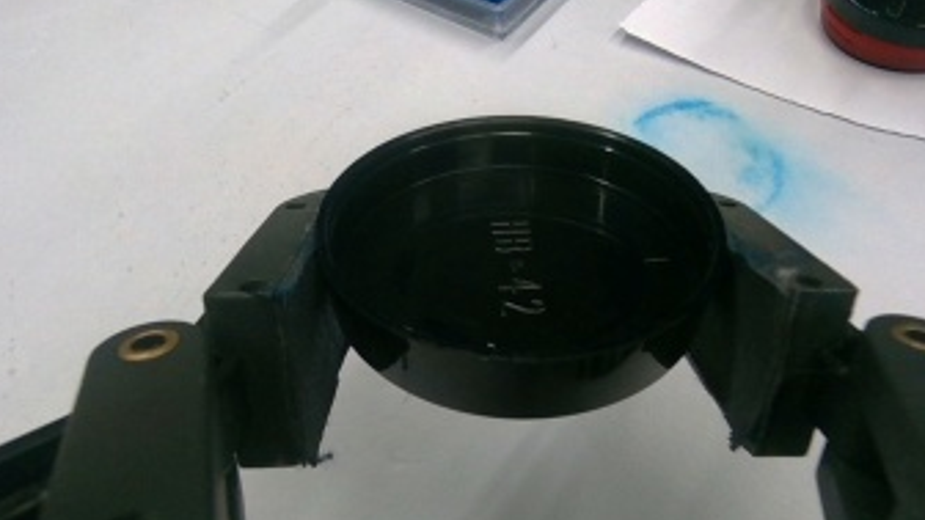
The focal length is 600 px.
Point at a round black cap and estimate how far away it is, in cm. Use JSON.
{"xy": [518, 265], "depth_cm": 10.2}
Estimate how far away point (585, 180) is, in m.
0.107
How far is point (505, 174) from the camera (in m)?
0.109
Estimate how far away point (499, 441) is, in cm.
14.2
